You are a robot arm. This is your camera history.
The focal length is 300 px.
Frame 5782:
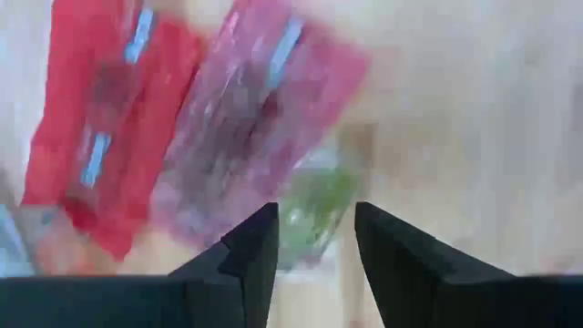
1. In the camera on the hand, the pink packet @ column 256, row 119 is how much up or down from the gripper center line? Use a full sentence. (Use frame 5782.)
The TCP, moving up or down in the tool frame to center on the pink packet @ column 256, row 119, needs to go 32 millimeters up.
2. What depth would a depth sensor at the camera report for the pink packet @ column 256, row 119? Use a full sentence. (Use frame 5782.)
The pink packet @ column 256, row 119 lies at roughly 121 millimeters from the camera.
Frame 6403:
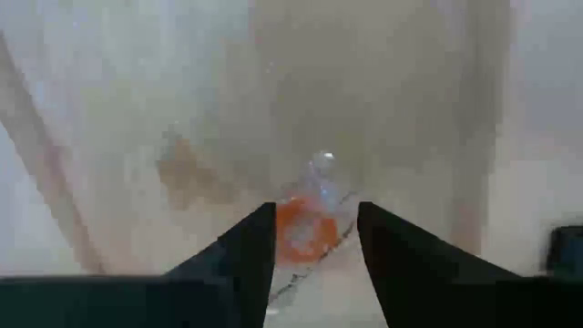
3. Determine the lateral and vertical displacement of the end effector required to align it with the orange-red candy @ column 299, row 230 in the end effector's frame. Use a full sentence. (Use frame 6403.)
The sideways and vertical offset from the gripper's axis to the orange-red candy @ column 299, row 230 is 8 millimeters to the left and 13 millimeters down.
